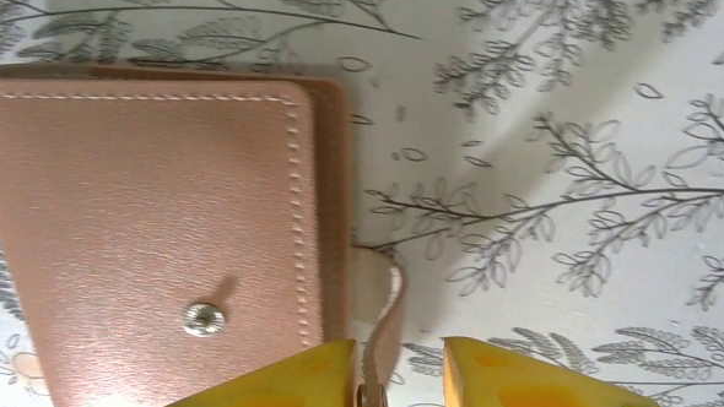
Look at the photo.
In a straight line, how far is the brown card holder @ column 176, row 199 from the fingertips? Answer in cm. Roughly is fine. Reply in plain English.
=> The brown card holder sits 6 cm from the gripper's fingertips.
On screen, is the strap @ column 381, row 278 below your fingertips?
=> No.
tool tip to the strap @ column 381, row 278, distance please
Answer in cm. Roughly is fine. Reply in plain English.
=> The straight-line distance between the gripper tips and the strap @ column 381, row 278 is 3 cm.
